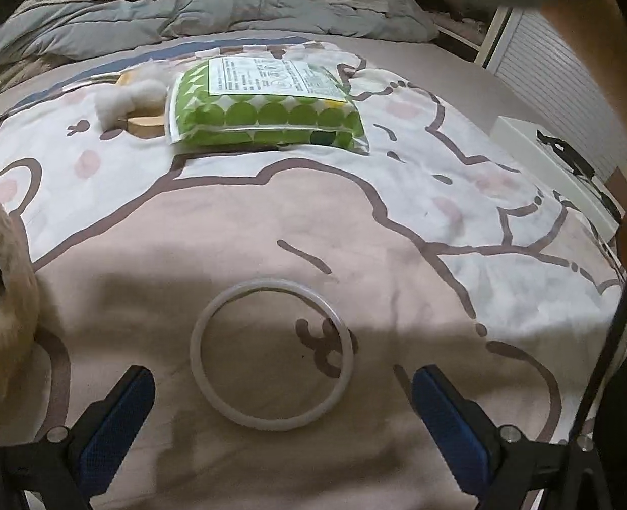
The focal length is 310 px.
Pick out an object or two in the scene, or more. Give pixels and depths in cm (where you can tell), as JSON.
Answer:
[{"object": "grey quilt", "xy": [183, 10]}, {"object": "cartoon-print blanket", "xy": [385, 247], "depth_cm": 21.6}, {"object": "green dotted packet", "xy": [266, 121], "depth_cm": 24.1}, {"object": "white ring", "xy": [203, 378]}]

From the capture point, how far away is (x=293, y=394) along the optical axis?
5.50 inches

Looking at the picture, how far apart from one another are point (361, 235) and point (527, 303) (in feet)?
0.542

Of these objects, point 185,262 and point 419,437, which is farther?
point 185,262

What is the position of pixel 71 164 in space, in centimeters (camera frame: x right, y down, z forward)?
(-21.2, -8.8, 20.6)

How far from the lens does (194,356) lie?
0.459 feet

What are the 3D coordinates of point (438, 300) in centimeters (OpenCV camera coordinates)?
(8.6, 2.9, 19.8)

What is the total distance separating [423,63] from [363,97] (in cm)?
51.9

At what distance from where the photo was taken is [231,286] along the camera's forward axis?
6.70 inches

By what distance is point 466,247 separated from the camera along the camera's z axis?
0.244m

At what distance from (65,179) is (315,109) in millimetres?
223

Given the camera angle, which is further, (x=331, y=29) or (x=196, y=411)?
(x=331, y=29)

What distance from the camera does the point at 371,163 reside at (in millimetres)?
285

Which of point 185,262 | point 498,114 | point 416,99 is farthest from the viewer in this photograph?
point 498,114

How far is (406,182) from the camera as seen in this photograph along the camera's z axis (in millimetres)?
279

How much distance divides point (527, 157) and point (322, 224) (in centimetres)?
48.4

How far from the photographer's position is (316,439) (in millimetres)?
128

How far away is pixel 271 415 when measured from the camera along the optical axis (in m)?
0.131
